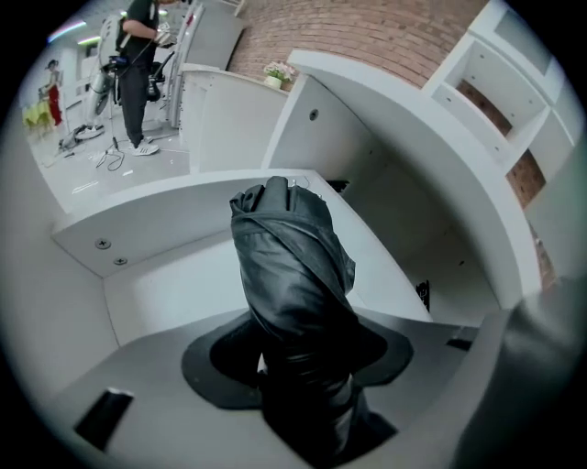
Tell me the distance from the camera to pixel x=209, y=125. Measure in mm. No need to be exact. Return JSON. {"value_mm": 467}
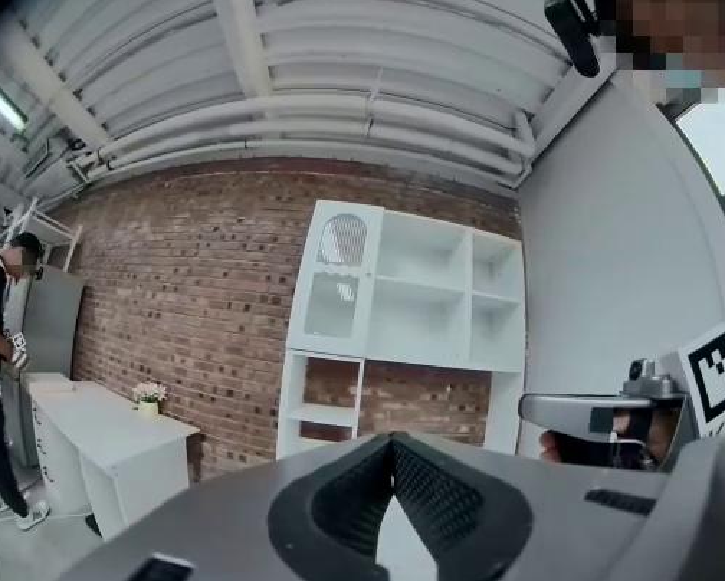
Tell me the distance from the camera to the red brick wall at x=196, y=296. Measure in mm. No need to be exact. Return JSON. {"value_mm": 1132}
